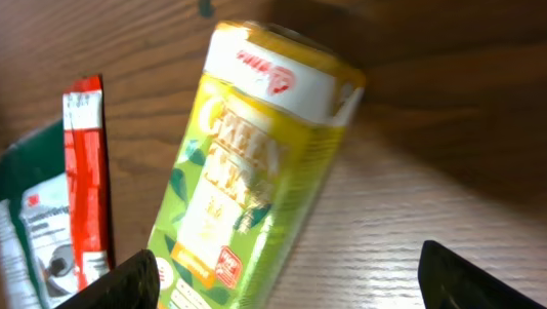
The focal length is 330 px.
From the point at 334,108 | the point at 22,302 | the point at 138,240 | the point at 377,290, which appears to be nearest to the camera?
the point at 334,108

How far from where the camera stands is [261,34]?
0.396 feet

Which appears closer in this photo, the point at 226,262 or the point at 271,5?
the point at 226,262

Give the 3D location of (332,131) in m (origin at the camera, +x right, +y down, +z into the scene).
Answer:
(0.023, -0.009, 0.127)

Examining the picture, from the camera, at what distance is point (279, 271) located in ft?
0.53

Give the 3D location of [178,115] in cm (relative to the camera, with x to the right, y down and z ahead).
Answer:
(-5.4, -2.2, 19.2)

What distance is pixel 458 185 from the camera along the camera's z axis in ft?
0.41

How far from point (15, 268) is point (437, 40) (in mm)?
350

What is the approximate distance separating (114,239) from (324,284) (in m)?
0.15

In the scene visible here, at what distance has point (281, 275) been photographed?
0.17 metres

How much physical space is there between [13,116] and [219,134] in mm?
254

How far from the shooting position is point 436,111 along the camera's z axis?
0.413 feet

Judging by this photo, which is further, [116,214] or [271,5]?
[116,214]

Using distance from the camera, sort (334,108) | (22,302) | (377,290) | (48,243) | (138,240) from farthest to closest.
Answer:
(22,302), (48,243), (138,240), (377,290), (334,108)

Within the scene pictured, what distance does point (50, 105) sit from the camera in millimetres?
259

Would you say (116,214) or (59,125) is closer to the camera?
(116,214)

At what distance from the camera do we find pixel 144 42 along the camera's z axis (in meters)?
0.20

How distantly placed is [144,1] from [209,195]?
133mm

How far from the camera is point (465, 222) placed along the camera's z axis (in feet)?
0.41

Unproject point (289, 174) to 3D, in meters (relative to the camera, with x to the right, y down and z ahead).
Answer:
(0.006, 0.007, 0.118)

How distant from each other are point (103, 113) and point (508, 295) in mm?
235

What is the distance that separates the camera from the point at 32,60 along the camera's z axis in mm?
266

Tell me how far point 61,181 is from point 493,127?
0.27 metres
